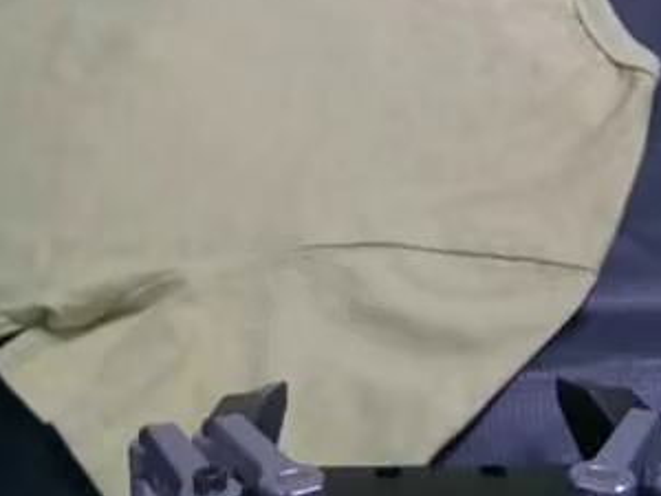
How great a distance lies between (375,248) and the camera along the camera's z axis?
0.31m

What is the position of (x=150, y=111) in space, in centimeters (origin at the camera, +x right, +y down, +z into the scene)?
(-9.4, -7.2, 39.0)

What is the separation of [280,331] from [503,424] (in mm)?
94

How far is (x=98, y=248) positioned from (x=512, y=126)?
20.0 centimetres

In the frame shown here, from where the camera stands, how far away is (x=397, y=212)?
0.32 meters

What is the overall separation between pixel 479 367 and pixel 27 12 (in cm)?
37.7

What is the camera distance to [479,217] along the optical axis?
311mm

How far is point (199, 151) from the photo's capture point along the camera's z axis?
364 mm

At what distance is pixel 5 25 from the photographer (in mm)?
468

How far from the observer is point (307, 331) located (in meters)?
0.29

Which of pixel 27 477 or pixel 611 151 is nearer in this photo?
pixel 27 477

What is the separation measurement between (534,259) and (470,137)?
0.249ft

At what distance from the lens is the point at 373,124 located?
0.36 metres

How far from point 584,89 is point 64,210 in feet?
0.85

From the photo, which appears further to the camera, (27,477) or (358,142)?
(358,142)

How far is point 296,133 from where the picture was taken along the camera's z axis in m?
0.36

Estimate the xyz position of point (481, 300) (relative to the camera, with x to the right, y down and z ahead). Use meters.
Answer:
(0.061, 0.021, 0.287)

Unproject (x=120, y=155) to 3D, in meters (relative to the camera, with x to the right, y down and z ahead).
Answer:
(-0.104, -0.046, 0.369)

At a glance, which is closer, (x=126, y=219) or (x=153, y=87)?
(x=126, y=219)

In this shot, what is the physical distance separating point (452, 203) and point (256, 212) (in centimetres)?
8.9

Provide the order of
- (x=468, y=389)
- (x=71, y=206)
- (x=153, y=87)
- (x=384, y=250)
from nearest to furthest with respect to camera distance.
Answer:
(x=468, y=389) < (x=384, y=250) < (x=71, y=206) < (x=153, y=87)

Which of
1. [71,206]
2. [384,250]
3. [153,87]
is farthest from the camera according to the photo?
[153,87]

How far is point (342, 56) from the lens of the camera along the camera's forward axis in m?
0.40
